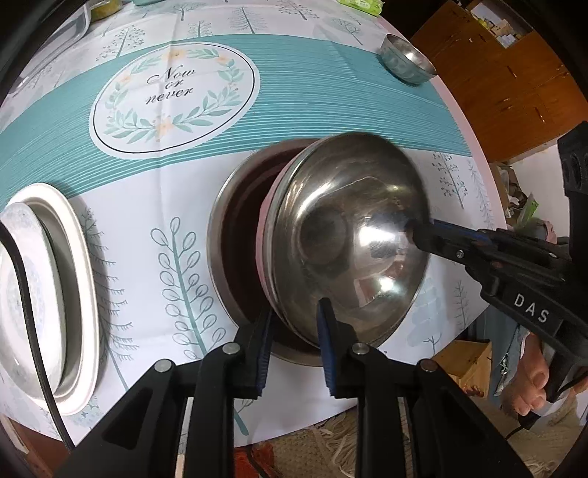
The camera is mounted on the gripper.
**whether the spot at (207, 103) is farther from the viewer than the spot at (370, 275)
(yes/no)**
Yes.

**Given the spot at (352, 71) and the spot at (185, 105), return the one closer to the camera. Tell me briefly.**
The spot at (185, 105) is nearer.

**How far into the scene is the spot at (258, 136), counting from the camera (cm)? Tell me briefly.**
It's roughly 19.0 centimetres from the lens.

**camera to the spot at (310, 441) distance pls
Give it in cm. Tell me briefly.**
I'd estimate 15.9 centimetres.

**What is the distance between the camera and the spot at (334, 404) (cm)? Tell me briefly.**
That's 17.3 centimetres.

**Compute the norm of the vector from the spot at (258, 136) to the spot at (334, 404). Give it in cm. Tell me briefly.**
Approximately 25.9 centimetres.

